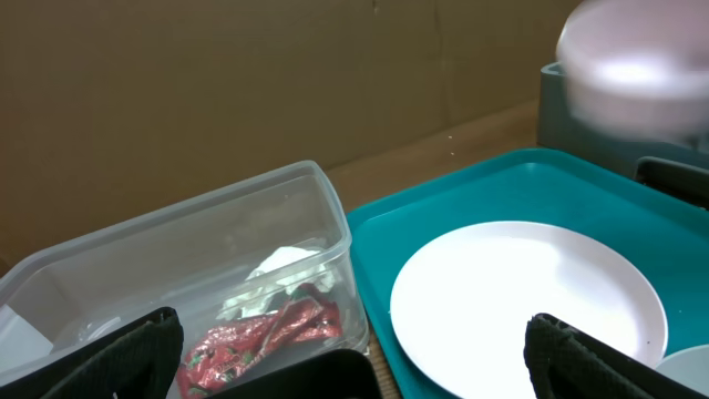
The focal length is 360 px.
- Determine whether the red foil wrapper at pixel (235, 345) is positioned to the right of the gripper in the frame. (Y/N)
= N
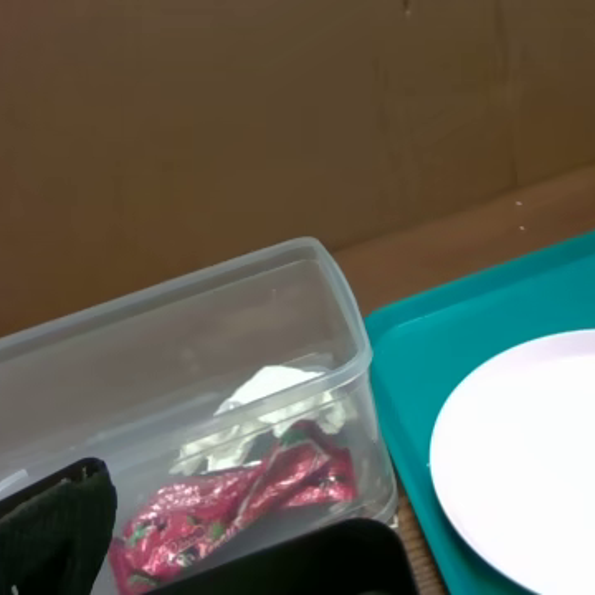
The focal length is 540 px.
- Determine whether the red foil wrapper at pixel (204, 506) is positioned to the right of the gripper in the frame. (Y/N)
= N
